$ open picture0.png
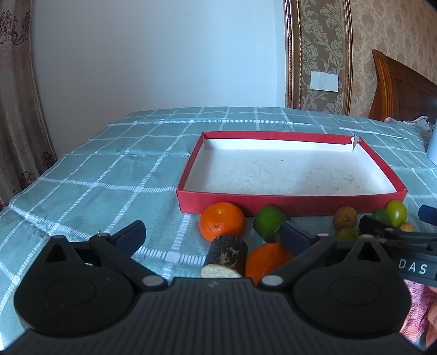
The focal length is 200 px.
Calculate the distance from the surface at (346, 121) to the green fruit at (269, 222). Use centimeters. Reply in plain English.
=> roughly 55.6 cm
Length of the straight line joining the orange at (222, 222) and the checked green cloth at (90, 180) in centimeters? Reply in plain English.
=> Estimated: 25.7 cm.
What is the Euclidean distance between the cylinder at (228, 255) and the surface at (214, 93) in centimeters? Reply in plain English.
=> About 82.8 cm.
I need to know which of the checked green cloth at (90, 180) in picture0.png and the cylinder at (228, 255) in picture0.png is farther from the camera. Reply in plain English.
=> I think the checked green cloth.
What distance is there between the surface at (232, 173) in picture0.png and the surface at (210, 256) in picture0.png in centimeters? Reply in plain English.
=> Just about 16.9 cm.
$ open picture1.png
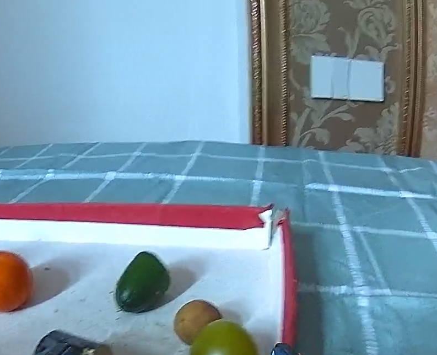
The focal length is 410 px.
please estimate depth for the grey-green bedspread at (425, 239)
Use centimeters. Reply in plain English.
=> That's 34.4 cm.
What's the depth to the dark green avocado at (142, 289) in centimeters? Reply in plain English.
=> It's 23.7 cm away.
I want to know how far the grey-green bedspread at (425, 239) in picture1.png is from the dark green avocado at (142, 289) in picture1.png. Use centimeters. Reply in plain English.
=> Best guess: 26.1 cm.
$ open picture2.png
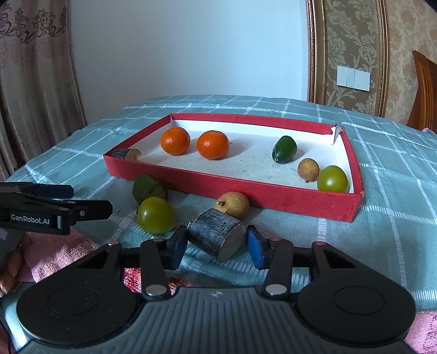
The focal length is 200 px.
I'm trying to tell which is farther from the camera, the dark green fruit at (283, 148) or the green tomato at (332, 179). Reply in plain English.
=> Farther: the dark green fruit
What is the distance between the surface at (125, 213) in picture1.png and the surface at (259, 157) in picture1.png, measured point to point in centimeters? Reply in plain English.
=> Straight line: 28.0 cm.
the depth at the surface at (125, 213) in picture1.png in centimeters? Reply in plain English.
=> About 32.3 cm from the camera.
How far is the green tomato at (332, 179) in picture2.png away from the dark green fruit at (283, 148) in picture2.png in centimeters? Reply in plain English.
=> I get 8.3 cm.
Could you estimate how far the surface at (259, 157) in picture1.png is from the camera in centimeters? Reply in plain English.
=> About 56.5 cm from the camera.
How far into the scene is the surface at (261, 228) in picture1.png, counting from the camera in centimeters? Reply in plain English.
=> It's 31.4 cm away.
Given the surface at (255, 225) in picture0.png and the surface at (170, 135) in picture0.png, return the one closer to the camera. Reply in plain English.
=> The surface at (255, 225) in picture0.png.
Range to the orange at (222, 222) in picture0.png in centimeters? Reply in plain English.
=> Maybe 18.0 cm.
